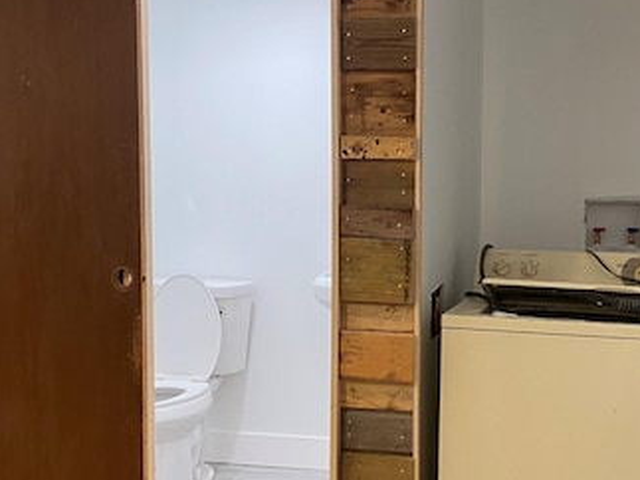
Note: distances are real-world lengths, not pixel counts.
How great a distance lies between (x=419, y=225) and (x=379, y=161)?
0.20 metres

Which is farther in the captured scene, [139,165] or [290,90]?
[290,90]

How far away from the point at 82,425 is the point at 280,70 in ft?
5.89

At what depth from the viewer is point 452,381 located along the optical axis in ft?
8.59

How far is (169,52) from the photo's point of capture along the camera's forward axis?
420 cm

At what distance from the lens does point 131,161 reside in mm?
2761

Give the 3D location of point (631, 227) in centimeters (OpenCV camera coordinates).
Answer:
(116, -5, 347)

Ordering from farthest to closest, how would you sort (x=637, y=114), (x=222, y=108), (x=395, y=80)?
(x=222, y=108)
(x=637, y=114)
(x=395, y=80)

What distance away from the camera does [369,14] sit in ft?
8.36

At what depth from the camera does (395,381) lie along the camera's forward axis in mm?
2603

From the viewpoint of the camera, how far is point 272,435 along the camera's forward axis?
4.24 m

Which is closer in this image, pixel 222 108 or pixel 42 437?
pixel 42 437

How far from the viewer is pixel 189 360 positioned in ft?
13.2

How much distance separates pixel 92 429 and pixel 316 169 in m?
1.59

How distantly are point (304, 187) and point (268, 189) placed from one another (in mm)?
160

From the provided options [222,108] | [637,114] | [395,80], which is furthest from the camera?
[222,108]

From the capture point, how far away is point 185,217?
167 inches

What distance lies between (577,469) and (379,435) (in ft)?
1.79

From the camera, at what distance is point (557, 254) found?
2903mm

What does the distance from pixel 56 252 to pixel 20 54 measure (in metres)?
0.57

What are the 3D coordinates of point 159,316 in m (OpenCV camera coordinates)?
(-0.65, 0.31, 4.00)

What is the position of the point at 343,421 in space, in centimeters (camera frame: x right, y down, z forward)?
(7, 50, 265)

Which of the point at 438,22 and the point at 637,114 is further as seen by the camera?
the point at 637,114
